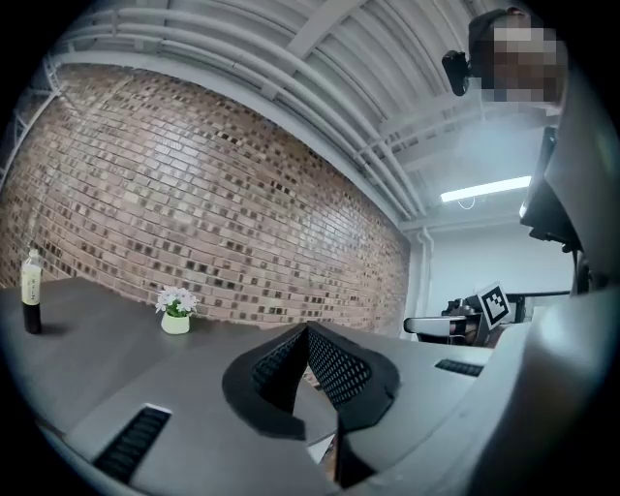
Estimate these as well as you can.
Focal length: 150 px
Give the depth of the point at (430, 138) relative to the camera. 126.7 cm
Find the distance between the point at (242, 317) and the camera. 86.0 cm
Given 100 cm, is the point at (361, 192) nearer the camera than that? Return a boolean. false
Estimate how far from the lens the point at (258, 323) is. 91.7 cm
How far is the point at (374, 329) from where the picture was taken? 184.3 cm
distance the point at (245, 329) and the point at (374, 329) 182.5 cm
